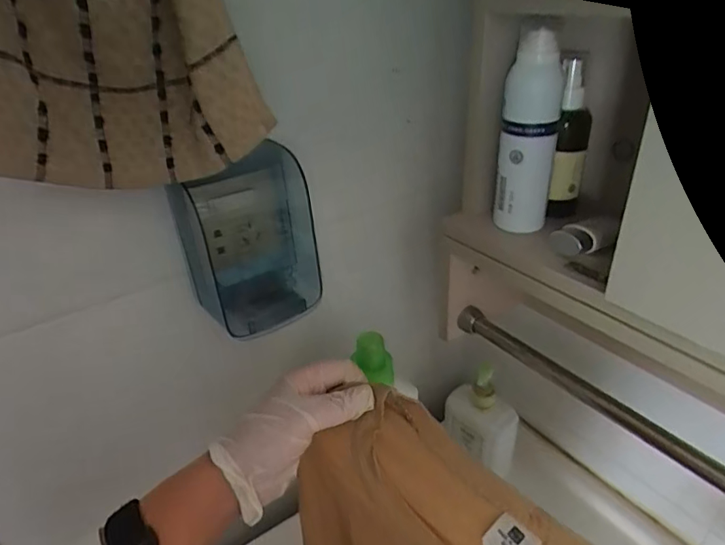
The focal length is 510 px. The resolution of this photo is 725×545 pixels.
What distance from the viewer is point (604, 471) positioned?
2.130ft

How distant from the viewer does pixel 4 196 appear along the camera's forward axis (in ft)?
1.047

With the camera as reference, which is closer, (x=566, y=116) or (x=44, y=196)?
(x=44, y=196)

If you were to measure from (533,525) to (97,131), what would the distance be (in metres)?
0.368

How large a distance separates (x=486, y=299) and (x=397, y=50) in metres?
0.281

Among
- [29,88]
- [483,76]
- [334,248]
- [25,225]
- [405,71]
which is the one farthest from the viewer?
[334,248]

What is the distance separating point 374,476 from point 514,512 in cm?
9.2

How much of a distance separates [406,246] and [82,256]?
15.25 inches

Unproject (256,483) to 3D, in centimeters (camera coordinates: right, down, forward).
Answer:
(-6.8, 13.5, 32.9)

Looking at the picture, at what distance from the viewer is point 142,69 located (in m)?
0.339

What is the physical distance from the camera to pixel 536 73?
1.342ft

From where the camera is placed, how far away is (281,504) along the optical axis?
630 millimetres

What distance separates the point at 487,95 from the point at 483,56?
40 mm

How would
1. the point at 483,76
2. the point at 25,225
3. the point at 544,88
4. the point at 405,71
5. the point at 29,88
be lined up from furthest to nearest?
the point at 405,71 > the point at 483,76 > the point at 544,88 > the point at 25,225 > the point at 29,88

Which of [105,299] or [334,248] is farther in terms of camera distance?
[334,248]

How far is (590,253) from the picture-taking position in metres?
0.426

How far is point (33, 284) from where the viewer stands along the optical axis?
1.286 feet

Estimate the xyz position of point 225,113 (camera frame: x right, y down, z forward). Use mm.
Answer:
(-92, -107, 347)

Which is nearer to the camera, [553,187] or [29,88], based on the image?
[29,88]

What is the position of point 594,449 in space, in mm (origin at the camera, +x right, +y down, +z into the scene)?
(293, 222, 649)

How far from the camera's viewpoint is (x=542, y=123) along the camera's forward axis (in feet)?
1.405

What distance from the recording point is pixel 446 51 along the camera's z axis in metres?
0.541

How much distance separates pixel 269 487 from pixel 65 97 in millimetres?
284
